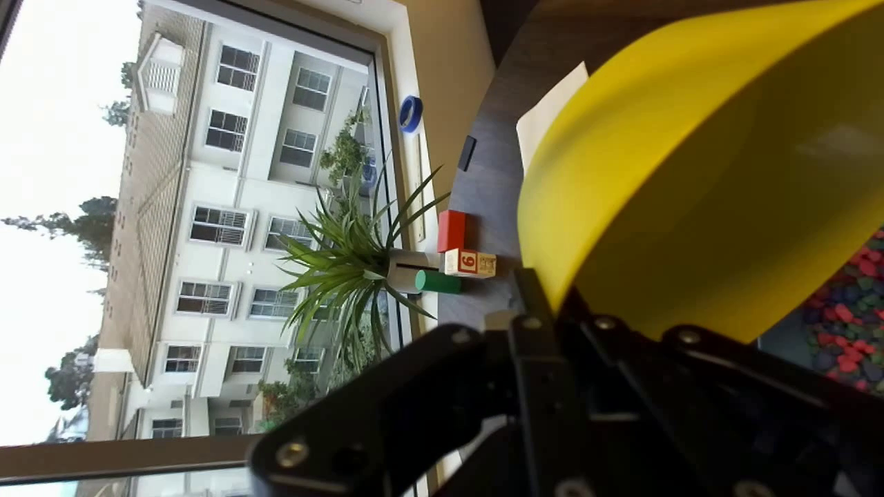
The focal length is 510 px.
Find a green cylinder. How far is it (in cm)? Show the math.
Position in the image: (431, 280)
Edges: (415, 279), (460, 284)
Size in the image = sqrt((460 - 415)^2 + (284 - 279)^2) = 45 px
Real size: about 6.2 cm
Depth = focal length * real size / size in the image = 510 * 6.2 / 45 = 70.3 cm
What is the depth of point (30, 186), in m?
1.089
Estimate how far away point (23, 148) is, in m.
1.092
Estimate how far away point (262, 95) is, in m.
1.578
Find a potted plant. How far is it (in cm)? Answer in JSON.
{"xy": [357, 266], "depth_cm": 105.8}
